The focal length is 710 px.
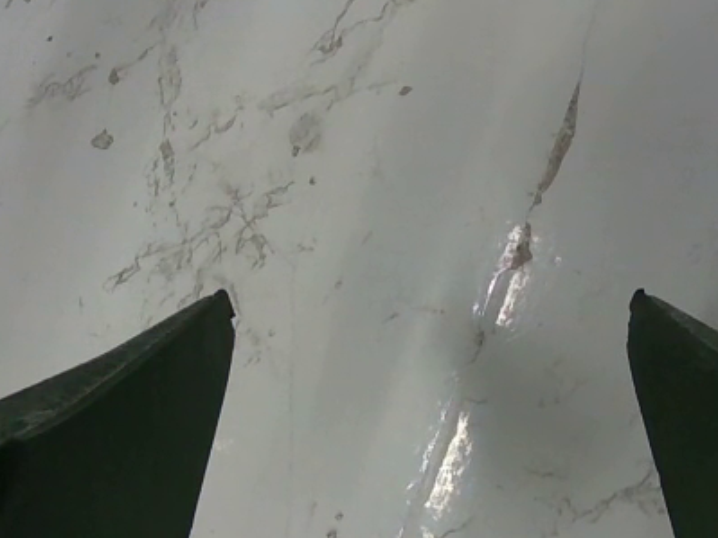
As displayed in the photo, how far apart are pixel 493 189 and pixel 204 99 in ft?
0.378

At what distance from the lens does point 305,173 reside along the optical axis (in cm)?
23.0

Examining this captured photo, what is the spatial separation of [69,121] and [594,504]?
0.238 meters

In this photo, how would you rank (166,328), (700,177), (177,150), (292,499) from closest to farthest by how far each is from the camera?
(166,328) → (700,177) → (292,499) → (177,150)

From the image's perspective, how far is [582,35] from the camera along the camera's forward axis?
7.38 inches

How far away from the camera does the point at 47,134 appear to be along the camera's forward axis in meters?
0.293

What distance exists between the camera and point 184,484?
5.06 inches

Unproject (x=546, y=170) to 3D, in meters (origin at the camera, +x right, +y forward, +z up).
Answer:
(0.052, 0.190, 0.027)

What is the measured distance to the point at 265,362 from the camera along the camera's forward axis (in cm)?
23.1

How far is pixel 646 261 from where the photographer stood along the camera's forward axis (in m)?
0.175

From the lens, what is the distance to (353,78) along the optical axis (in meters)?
0.224

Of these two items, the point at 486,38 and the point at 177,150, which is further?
the point at 177,150

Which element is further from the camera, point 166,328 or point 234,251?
point 234,251

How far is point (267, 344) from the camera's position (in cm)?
23.1

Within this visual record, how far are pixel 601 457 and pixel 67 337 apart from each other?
7.78 inches

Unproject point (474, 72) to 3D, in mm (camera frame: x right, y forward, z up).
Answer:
(34, 203, 58)

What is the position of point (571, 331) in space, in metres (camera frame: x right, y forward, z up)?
(0.056, 0.183, -0.017)

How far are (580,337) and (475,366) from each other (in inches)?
1.20

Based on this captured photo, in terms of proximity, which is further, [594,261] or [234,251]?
[234,251]

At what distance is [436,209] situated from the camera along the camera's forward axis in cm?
20.6

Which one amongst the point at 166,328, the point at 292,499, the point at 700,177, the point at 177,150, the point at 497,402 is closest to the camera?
the point at 166,328

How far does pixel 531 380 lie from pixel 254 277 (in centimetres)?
9.7

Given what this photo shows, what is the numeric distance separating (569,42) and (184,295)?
0.497ft
